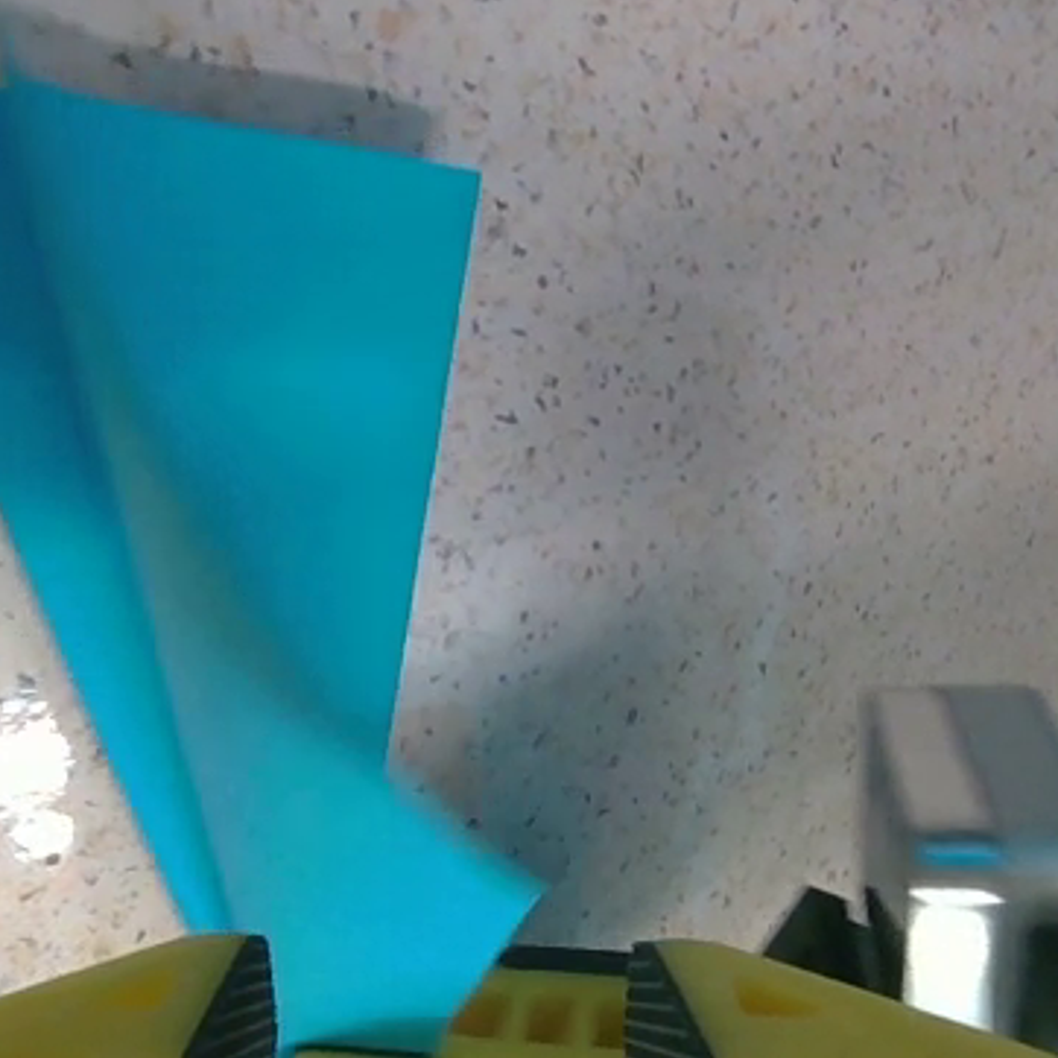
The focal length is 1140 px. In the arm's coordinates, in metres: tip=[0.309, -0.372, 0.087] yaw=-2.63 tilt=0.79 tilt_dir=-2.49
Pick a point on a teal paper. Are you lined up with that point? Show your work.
Teal paper: pixel (185, 322)
Where the gripper would land if lowered straight down: (31, 688)
Offset right in the picture ≈ 0.024 m
Offset up in the picture ≈ 0.044 m
Picture right, in the arm's axes = (cos(yaw), sin(yaw)) = (cos(-2.63), sin(-2.63)) = (-0.872, -0.490)
Picture up, in the arm's axes = (-sin(yaw), cos(yaw)) = (0.490, -0.872)
Move = offset right * picture right + offset up * picture up = 0.024 * (-0.872, -0.490) + 0.044 * (0.490, -0.872) = (0.001, -0.050) m
New position = tip + move = (0.309, -0.372) + (0.001, -0.050) = (0.310, -0.422) m
Distance to move = sqrt(0.001^2 + (-0.050)^2) = 0.050 m
Lined up (within 0.02 m)? 0.050 >= 0.02, so no
